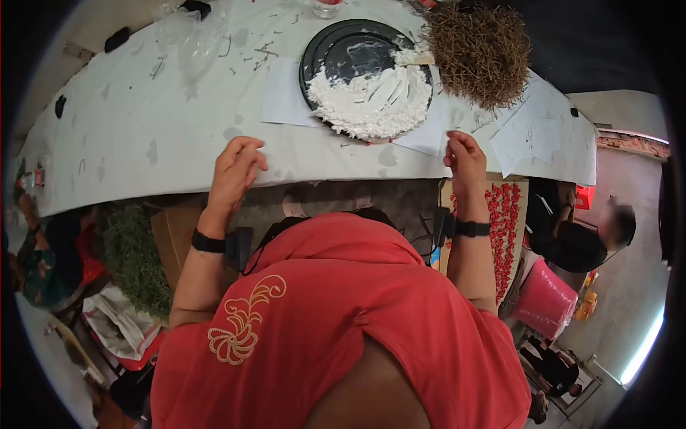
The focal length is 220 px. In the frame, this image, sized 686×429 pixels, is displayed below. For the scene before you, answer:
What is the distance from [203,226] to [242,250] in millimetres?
72

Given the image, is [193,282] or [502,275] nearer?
[193,282]

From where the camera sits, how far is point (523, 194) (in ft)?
2.679

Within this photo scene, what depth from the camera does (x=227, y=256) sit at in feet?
0.974

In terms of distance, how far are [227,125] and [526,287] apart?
2774mm

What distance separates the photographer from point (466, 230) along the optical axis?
12.71 inches

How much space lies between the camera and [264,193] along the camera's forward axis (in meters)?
1.164

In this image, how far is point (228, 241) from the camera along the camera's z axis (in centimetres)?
29.9

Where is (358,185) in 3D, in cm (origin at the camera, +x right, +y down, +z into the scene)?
(9.9, -14.8, 118.3)

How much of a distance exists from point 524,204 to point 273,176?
1147 millimetres

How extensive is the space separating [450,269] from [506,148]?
0.484 metres

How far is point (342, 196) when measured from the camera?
3.899ft

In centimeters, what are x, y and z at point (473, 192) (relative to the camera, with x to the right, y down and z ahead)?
(21.7, -3.4, 31.1)

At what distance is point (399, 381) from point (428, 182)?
4.175 ft

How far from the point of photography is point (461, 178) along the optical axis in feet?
1.075

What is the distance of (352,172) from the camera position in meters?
0.451

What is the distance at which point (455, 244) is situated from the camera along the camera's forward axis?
1.134 feet

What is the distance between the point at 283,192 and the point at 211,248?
0.940 meters

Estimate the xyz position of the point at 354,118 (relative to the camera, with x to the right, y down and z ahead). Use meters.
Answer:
(0.025, -0.173, 0.377)
